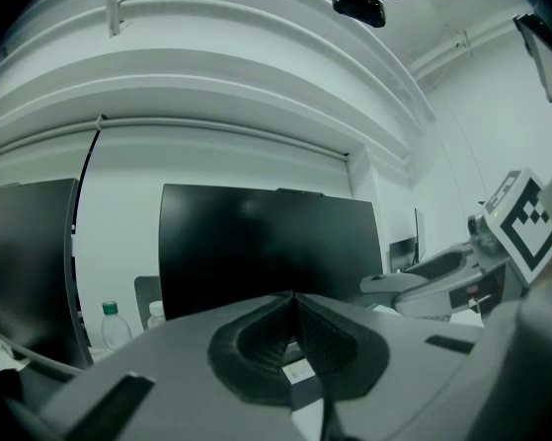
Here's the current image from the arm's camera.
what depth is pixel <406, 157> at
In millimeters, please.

1434 millimeters

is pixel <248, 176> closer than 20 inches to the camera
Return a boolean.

false

